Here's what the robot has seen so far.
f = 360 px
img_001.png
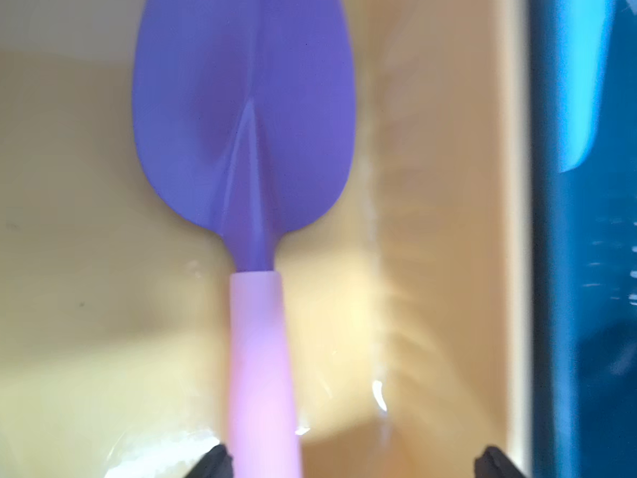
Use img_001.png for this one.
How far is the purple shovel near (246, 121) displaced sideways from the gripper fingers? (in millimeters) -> left 33 millimeters
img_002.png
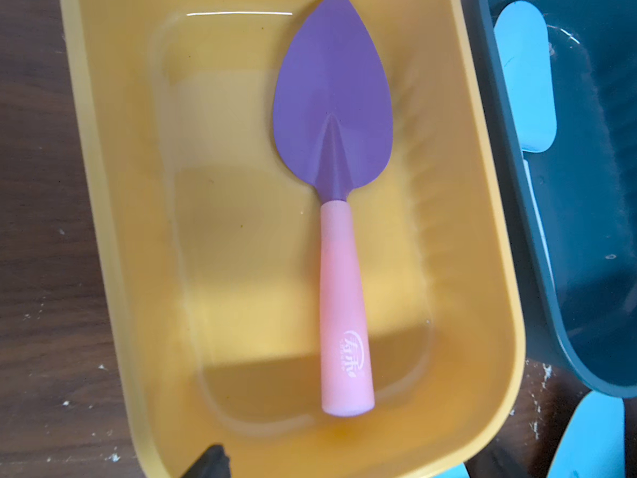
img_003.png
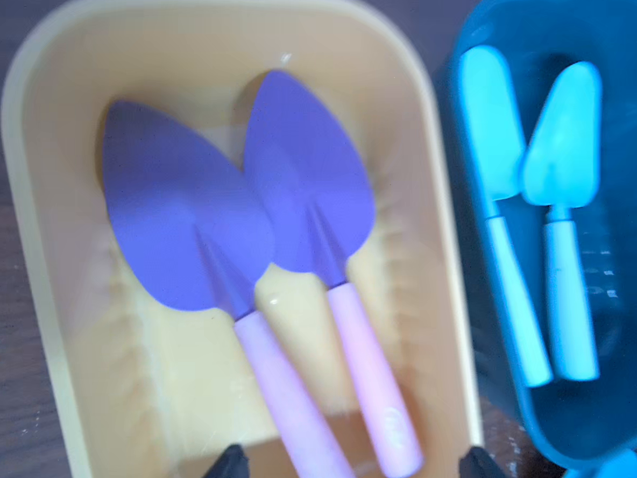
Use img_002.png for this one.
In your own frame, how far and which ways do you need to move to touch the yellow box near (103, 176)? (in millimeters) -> left 88 millimeters; up 48 millimeters; forward 62 millimeters
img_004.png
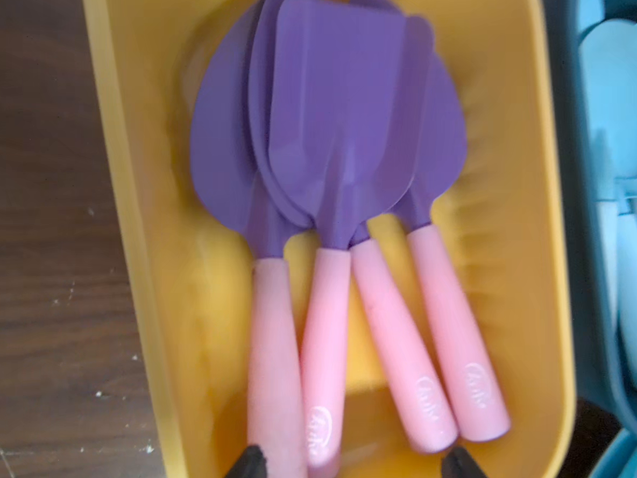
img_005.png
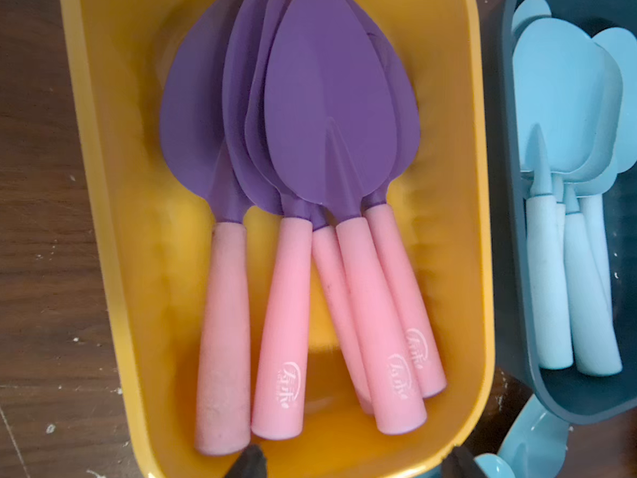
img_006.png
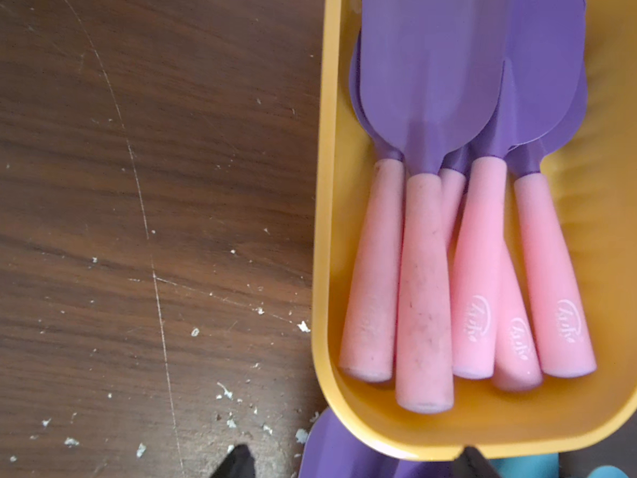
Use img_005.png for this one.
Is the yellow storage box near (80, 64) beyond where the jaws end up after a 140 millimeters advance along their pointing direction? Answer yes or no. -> no
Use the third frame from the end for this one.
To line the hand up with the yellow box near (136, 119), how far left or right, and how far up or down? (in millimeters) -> left 69 millimeters; up 66 millimeters
